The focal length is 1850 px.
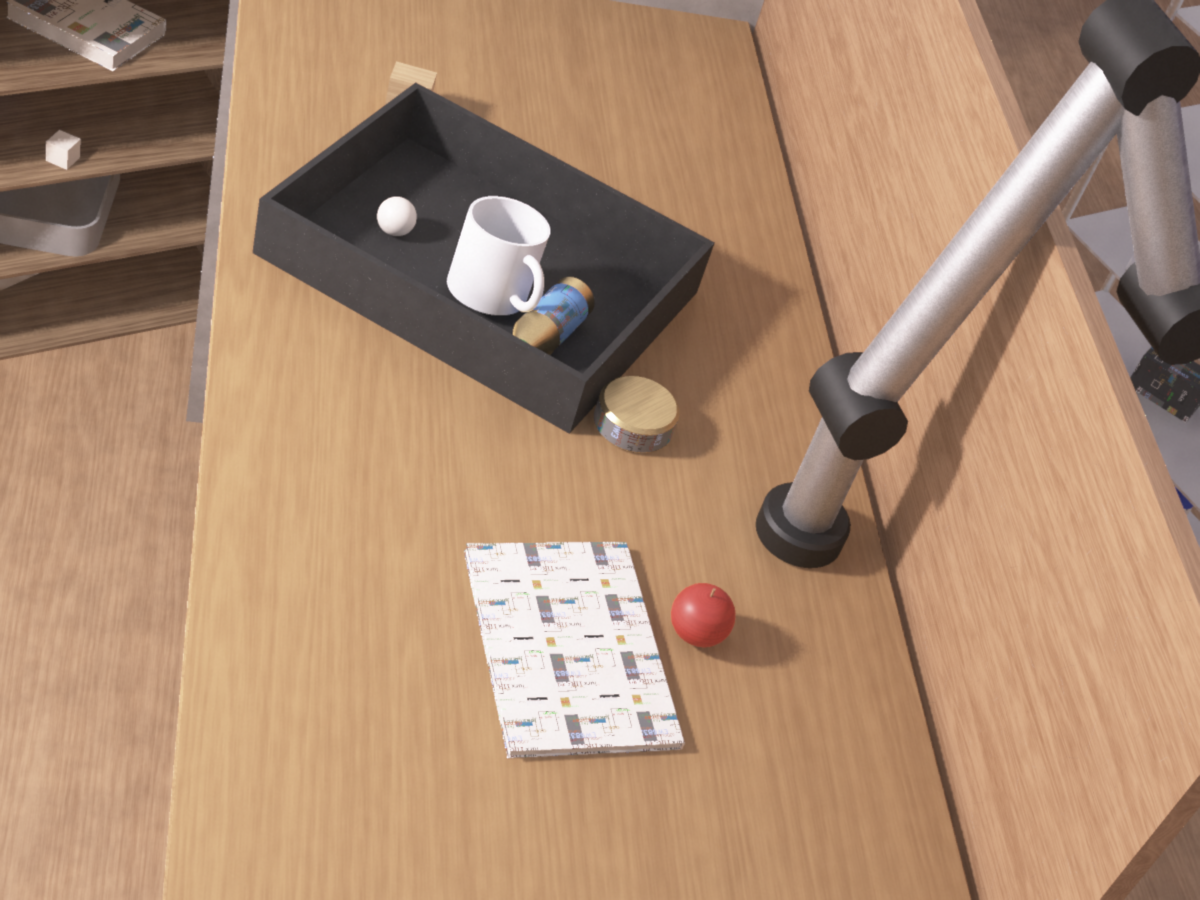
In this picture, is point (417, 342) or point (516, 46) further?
point (516, 46)

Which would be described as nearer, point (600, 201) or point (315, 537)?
point (315, 537)

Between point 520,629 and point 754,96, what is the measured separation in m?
0.998

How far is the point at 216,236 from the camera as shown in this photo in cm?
272.9

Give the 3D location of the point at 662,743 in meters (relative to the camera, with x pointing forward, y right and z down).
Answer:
(1.633, 0.055, 0.260)

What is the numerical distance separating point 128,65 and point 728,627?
1.507 m

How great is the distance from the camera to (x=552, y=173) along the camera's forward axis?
2.097m

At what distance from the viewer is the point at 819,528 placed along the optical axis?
1.821m

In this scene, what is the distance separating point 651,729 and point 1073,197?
1832mm

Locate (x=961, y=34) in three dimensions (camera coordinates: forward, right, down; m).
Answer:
(1.843, 0.361, -0.415)

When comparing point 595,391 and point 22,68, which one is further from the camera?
point 22,68

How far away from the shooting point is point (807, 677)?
1.739 metres

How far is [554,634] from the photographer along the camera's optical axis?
1.691 m

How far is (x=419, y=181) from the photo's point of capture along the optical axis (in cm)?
212.1

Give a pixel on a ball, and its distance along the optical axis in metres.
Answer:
(396, 216), 2.013 metres

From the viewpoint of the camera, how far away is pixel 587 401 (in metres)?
1.891

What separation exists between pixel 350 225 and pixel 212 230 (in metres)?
0.747

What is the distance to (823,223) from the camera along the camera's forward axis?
7.195ft

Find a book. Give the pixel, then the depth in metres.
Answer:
(570, 649), 1.683 metres
